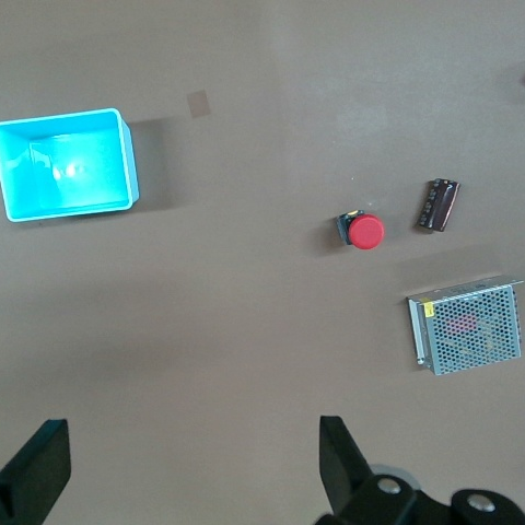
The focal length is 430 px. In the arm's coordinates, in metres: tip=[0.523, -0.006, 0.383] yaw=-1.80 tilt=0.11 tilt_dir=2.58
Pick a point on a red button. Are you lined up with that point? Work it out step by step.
Red button: at (366, 229)
Going straight down, the gripper lands at: (225, 258)
Offset right in the picture ~ 0.158 m
Offset up in the picture ~ 0.042 m
Picture right, in the arm's axes = (cos(yaw), sin(yaw)) = (cos(-1.80), sin(-1.80)) = (-0.227, -0.974)
Picture up, in the arm's axes = (-sin(yaw), cos(yaw)) = (0.974, -0.227)
Move = offset right * picture right + offset up * picture up = 0.158 * (-0.227, -0.974) + 0.042 * (0.974, -0.227) = (0.005, -0.163) m
New position = tip + move = (0.523, -0.006) + (0.005, -0.163) = (0.528, -0.169) m
Distance to move = sqrt(0.005**2 + (-0.163)**2) = 0.163 m
Lined up (within 0.02 m)? 0.163 >= 0.02, so no
